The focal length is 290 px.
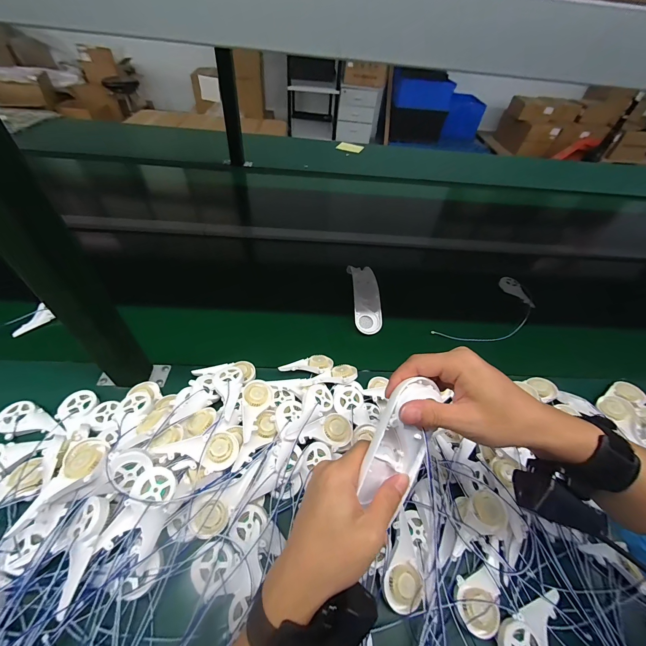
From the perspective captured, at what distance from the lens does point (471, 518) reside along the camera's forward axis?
34.6 cm

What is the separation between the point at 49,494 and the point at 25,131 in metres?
1.52

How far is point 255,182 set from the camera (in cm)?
112.8

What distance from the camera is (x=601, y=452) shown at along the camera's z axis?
8.86 inches

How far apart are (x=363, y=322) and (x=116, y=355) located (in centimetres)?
40.9

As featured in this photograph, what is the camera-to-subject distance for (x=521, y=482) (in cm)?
24.8

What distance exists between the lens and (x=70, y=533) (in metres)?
0.31

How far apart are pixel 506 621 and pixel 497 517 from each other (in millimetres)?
91

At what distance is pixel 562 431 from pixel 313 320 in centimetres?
50.5

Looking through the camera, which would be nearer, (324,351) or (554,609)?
(554,609)

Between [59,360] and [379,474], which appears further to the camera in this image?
[59,360]

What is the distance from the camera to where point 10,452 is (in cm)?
37.1

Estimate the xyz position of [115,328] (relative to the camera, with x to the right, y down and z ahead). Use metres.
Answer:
(-0.278, 0.008, 0.389)

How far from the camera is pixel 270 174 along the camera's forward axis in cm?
112.4

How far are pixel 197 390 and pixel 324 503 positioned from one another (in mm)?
272

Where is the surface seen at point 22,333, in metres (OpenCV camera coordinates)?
(-0.535, 0.019, 0.518)

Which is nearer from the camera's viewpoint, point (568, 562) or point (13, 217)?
point (13, 217)

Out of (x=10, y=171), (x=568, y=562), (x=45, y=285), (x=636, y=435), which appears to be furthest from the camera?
(x=636, y=435)

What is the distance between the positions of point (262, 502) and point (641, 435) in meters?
0.53

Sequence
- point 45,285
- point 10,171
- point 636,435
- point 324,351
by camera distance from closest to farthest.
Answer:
point 10,171
point 45,285
point 636,435
point 324,351

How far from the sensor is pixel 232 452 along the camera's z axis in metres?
0.36

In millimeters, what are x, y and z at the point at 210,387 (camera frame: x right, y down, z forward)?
(-167, 96, 430)

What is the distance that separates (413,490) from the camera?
36.2cm
